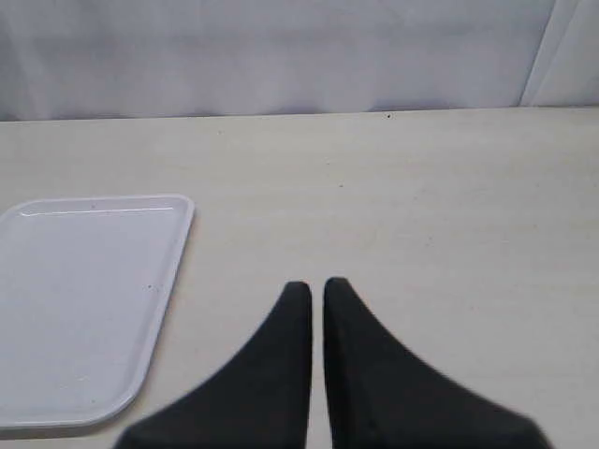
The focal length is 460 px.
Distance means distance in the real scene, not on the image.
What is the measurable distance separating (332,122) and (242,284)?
0.372m

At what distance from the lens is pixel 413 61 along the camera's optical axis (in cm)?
66.9

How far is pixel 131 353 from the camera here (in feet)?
1.172

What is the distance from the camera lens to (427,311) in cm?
38.4

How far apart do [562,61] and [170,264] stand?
1.999ft

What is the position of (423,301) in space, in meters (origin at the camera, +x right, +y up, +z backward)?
(0.107, -0.082, -0.394)

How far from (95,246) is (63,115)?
35.2cm

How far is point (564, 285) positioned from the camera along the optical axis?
0.408 meters

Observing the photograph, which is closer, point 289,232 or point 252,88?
point 289,232

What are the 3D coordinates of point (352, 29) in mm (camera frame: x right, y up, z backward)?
(74, 243, -639)

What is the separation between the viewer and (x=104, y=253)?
17.94 inches

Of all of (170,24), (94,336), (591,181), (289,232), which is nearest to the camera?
(94,336)

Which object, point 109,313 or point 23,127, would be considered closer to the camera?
point 109,313

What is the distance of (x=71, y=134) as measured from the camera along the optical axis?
0.685 metres

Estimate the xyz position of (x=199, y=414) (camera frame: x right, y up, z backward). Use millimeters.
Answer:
(-13, -28, -62)

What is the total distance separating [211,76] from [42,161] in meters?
0.256

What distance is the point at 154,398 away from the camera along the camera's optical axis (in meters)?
0.324

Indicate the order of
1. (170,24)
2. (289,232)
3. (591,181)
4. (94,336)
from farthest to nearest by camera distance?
(170,24) → (591,181) → (289,232) → (94,336)

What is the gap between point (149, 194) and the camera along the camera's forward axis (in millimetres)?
544

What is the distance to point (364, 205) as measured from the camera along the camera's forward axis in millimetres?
519

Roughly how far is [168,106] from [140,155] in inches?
4.83

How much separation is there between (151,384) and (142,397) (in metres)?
0.010
